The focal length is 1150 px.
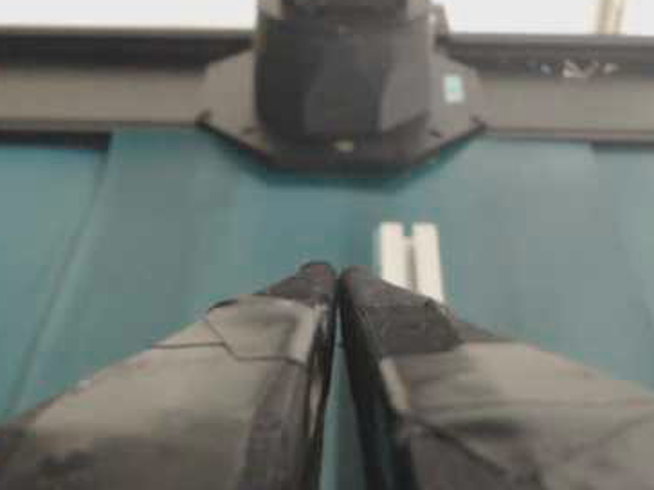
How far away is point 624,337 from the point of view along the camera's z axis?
1.988 ft

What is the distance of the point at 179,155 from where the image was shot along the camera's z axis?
780 mm

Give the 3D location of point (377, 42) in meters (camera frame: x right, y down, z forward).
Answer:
(0.033, -0.134, 0.758)

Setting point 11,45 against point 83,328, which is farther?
point 11,45

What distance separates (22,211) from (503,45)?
0.41 meters

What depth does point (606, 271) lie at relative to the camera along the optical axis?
0.66 metres

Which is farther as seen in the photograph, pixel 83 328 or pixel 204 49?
pixel 204 49

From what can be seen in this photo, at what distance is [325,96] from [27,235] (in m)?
0.22

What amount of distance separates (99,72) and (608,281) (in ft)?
1.45

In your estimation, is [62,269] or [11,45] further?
[11,45]

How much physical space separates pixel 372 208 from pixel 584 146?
0.578 feet

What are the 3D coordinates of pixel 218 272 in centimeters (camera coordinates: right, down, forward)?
(-6.2, 1.6, 65.7)

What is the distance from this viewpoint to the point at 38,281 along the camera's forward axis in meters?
0.66

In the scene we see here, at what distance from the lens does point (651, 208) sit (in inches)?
29.01

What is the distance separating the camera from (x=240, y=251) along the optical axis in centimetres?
67.7

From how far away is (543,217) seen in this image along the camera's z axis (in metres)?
0.72

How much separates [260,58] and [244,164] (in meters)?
0.08

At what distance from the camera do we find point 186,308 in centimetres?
62.5

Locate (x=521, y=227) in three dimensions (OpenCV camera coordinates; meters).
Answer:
(0.120, -0.011, 0.704)

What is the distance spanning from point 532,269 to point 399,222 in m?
0.09

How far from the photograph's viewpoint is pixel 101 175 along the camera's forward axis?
76.9 centimetres
